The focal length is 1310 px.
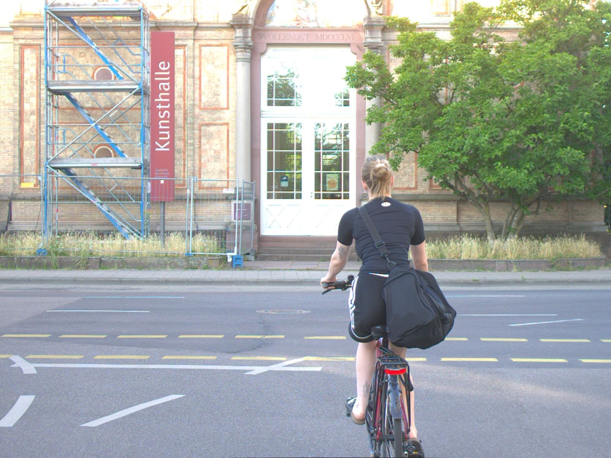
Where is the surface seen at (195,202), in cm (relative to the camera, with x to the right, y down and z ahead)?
(-302, -72, 3608)

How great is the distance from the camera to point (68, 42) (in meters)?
36.2

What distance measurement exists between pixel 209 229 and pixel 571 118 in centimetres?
1040

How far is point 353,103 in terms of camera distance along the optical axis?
119ft

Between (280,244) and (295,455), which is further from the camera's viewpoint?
(280,244)

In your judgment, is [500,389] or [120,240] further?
[120,240]

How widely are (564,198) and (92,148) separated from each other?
13.1m

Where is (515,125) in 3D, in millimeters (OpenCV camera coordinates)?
(5007, -2448, 31133)

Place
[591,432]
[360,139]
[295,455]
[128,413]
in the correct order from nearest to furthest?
[295,455] → [591,432] → [128,413] → [360,139]

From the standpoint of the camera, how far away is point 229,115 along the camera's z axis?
1423 inches

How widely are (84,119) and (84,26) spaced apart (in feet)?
8.28

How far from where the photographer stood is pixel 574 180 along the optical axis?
105 ft

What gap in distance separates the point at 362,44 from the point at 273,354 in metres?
23.2

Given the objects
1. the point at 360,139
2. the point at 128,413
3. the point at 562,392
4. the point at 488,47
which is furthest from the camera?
the point at 360,139

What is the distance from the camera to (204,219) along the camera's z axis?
36059 mm

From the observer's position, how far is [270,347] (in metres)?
14.5

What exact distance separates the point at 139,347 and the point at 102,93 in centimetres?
2261

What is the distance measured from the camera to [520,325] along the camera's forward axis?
1707 centimetres

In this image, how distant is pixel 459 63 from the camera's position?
35.9 meters

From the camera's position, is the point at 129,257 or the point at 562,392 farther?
the point at 129,257

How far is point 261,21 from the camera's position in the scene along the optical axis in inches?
1397

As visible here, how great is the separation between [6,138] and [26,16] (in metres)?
3.46

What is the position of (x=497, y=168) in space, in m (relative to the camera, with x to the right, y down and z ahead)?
(4.64, -1.46, 31.51)
